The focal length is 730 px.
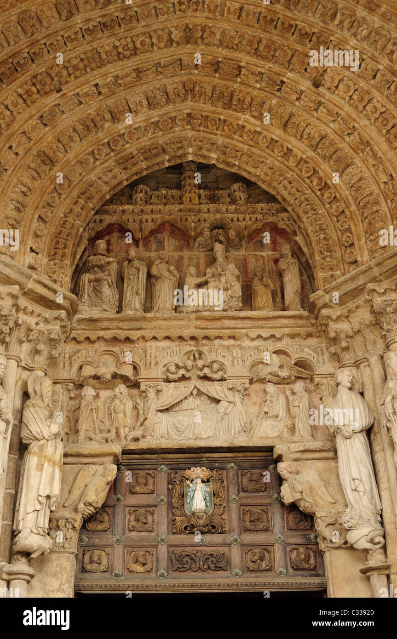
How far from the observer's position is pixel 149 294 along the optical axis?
1018 cm

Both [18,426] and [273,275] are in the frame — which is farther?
[273,275]

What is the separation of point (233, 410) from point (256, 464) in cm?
72

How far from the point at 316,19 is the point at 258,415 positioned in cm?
512

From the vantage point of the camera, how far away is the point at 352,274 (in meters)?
9.06

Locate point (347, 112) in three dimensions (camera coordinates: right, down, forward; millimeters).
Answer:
(1931, -2679, 9422)

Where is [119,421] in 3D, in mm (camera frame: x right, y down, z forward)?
(-987, 1271, 9070)

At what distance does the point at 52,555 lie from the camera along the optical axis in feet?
26.6

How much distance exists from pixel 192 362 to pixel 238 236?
2.20 meters

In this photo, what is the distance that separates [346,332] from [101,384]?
3184 mm

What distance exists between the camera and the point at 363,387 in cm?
880

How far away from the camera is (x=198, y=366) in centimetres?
938

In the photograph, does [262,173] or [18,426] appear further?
[262,173]

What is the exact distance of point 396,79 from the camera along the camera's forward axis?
895cm

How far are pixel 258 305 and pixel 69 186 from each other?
3.02m

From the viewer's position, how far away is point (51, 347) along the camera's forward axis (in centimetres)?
909

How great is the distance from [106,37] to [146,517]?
6.17 metres

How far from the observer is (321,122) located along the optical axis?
9.66 m

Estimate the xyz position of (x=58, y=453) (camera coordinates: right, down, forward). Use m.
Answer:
(-1.59, 1.52, 8.24)

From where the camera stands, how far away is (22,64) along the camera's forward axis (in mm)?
9148

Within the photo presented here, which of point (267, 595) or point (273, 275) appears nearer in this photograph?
point (267, 595)
